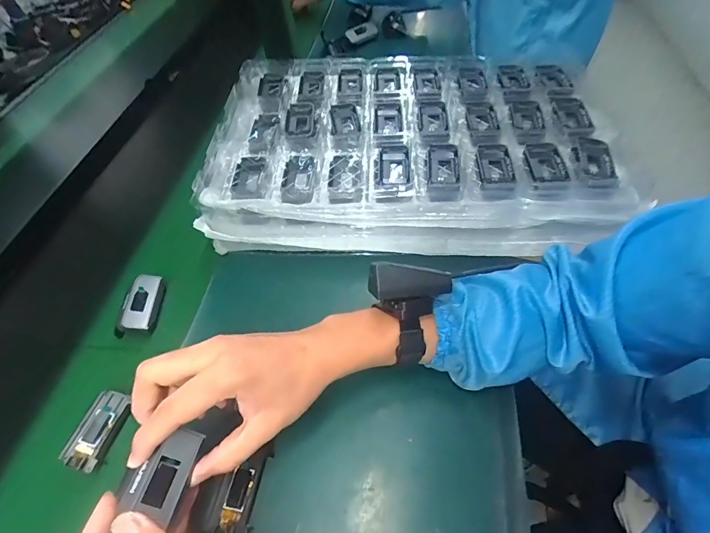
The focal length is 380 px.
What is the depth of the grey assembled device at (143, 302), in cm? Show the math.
Endpoints: (141, 274), (120, 338)
True size ≈ 8.0 cm
Size in pixels = sqrt((141 - 120)^2 + (338 - 274)^2) = 67 px
Depth = focal length * true size / size in pixels = 380 * 8.0 / 67 = 45.4 cm
